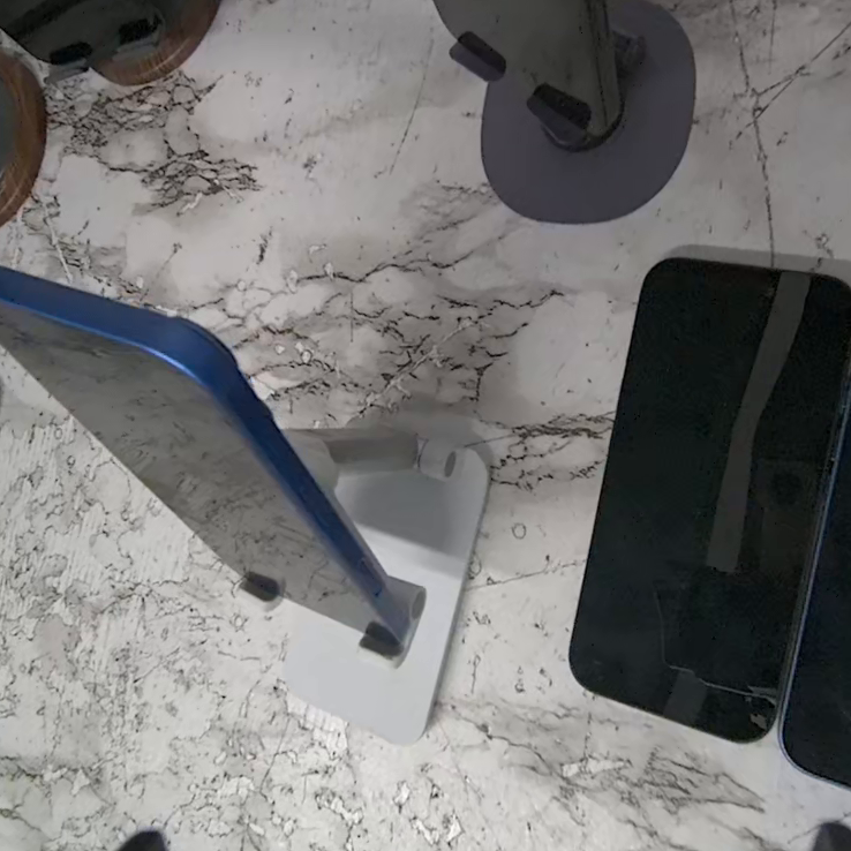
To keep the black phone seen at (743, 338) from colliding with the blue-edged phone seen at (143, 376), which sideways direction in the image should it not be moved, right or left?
left
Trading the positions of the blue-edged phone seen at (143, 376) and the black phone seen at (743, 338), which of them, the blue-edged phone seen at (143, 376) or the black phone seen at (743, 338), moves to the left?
the black phone
